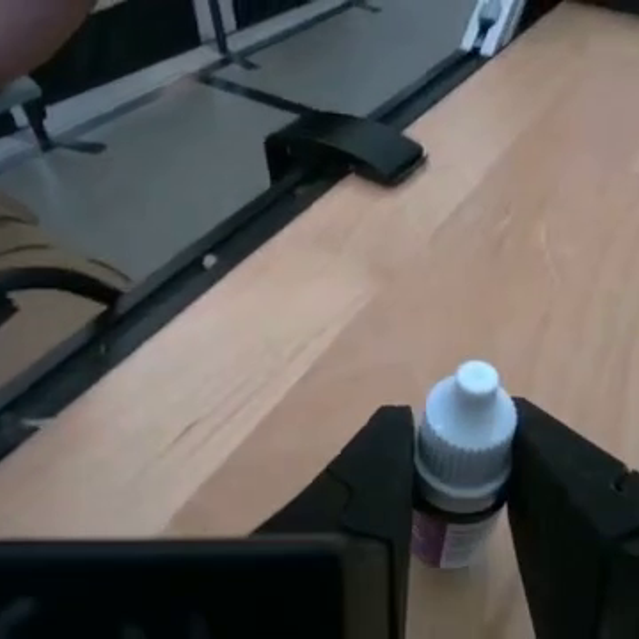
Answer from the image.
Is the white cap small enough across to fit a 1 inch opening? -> yes
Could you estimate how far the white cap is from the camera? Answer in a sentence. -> I'd say 3.4 inches.
